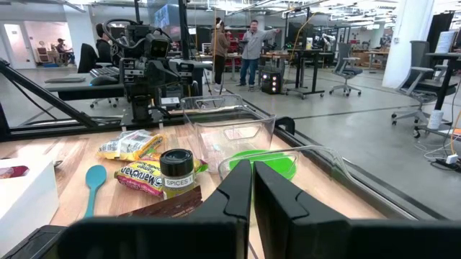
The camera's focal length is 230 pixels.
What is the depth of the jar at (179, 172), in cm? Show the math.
Physical span ~ 4.1 cm
Edges: (161, 175), (193, 171)
Span in the image = sqrt((193 - 161)**2 + (175 - 171)**2) = 32 px
Depth = focal length * physical span / span in the image = 230 * 4.1 / 32 = 29.5 cm
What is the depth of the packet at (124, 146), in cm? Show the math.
Physical span ~ 14.2 cm
Edges: (99, 149), (161, 142)
Span in the image = sqrt((161 - 99)**2 + (149 - 142)**2) = 62 px
Depth = focal length * physical span / span in the image = 230 * 14.2 / 62 = 52.7 cm
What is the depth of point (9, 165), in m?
0.372
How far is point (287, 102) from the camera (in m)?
4.300
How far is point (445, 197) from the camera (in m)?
1.852
